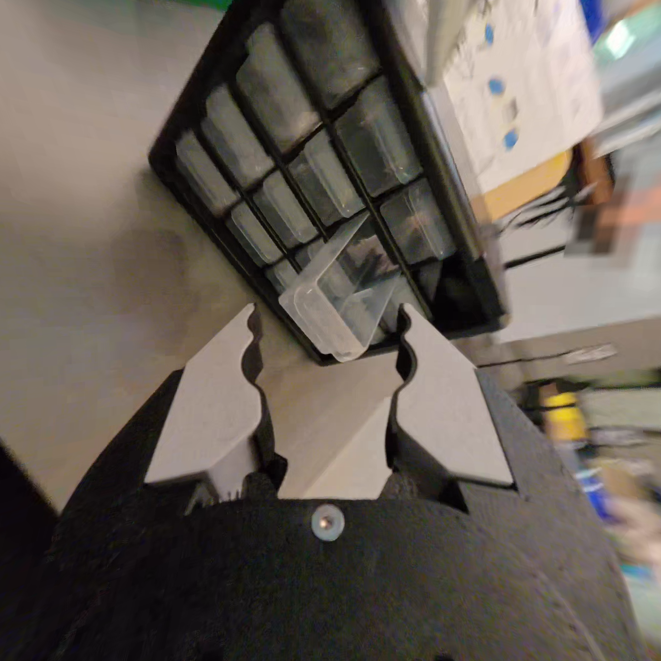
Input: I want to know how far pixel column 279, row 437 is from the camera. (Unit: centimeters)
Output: around 28.4 cm
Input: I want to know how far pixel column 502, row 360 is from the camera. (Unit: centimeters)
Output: around 487.0 cm
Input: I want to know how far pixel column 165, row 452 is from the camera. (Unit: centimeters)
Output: around 6.4 cm
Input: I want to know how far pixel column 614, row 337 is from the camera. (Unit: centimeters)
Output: around 432.8 cm
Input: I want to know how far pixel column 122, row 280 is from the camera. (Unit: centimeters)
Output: around 21.1 cm
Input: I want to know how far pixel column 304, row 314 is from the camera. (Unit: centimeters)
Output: around 16.1 cm
